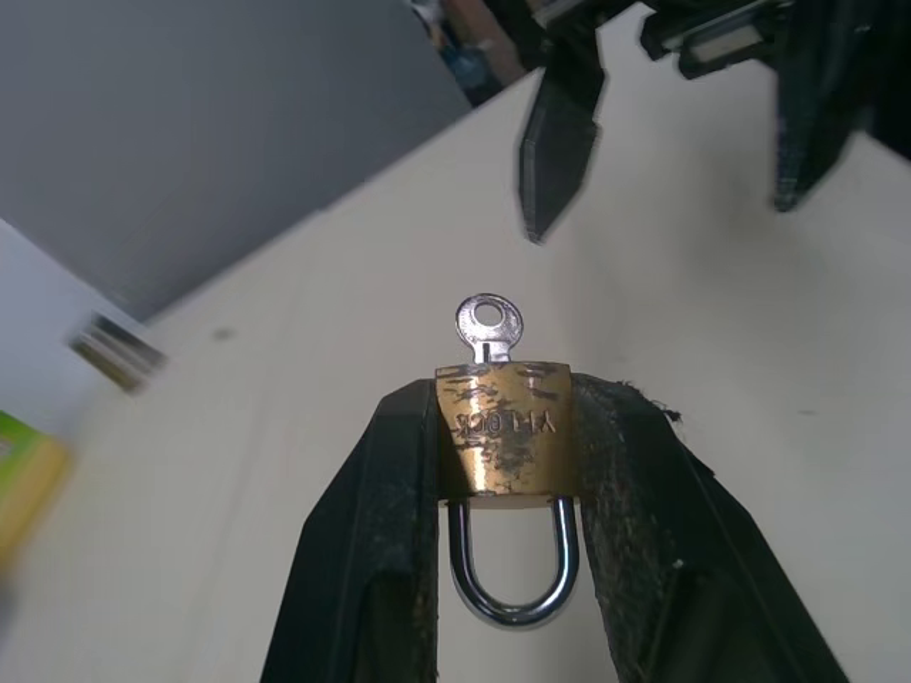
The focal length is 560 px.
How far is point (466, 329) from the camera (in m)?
0.104
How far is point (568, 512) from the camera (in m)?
0.090
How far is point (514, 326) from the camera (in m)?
0.105
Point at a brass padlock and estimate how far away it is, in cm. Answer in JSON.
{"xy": [507, 454], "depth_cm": 8.7}
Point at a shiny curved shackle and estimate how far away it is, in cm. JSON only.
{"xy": [527, 615], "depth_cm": 8.6}
